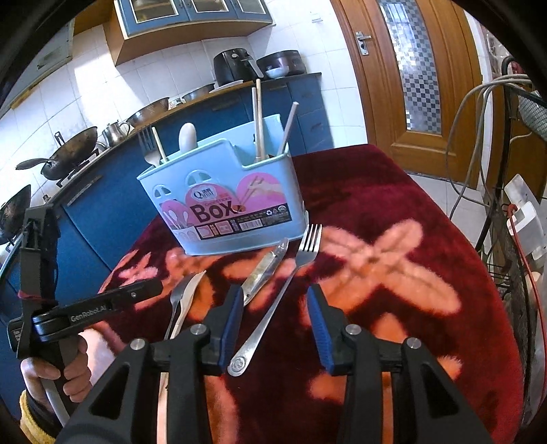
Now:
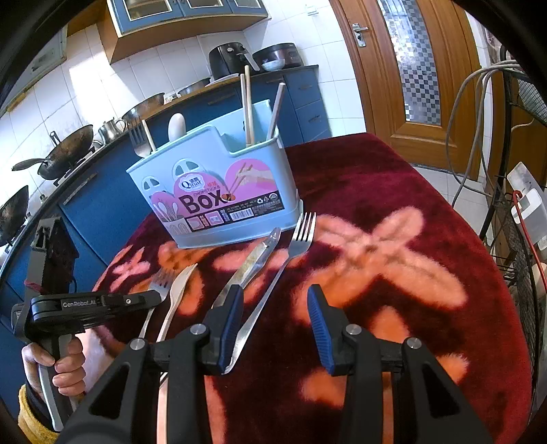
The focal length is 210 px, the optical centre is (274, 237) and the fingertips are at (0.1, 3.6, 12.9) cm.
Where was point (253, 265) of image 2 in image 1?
[262, 274]
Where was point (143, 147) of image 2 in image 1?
[153, 155]
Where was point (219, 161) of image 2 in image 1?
[231, 173]
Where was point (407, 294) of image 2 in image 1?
[406, 302]
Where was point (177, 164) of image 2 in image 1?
[190, 174]
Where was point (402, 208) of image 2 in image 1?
[402, 221]
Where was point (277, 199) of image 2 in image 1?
[286, 211]
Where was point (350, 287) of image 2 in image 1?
[355, 295]
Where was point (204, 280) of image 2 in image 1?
[214, 287]
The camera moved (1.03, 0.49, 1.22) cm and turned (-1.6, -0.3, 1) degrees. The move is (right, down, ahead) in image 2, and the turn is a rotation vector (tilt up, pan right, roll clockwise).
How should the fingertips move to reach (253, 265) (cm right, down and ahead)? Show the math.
Match in image 1: (262, 274)
Lens distortion: small
Corrected for the turn = (262, 274) rotated by (1.6, 0.3, -1) degrees = (264, 268)
Disparity in x = 264 - 253 = 11 px
Pixels from centre = 264 - 274 = -10 px
Depth = (focal length · move right - pixels from centre · move ahead) / disparity = (210 · 1.03 - (-10) · 1.22) / 11 = (216.3 - (-12.2)) / 11 = 228.5 / 11 = 20.8 cm
Right of the camera = (x - centre x) · depth / focal length = (253 - 274) · 20.8 / 210 = -2.1 cm
Down from the camera = (y - centre y) · depth / focal length = (265 - 237) · 20.8 / 210 = 2.8 cm
Offset = (right, down, depth) - fingertips = (-2.1, 2.8, 20.8) - (0.1, 3.6, 12.9) = (-2.2, -0.8, 7.9) cm
Is that point where the fingertips would close? no
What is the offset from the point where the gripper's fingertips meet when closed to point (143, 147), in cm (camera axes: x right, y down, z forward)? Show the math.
Match in image 1: (153, 155)
Lens distortion: too large to triangulate
Depth ≈ 23.4 cm
Right of the camera ≈ -18.4 cm
Down from the camera ≈ -12.6 cm
Offset = (right, down, depth) - fingertips = (-18.4, -12.6, 23.4) - (0.1, 3.6, 12.9) = (-18.5, -16.2, 10.5) cm
Is that point where the fingertips would close? no
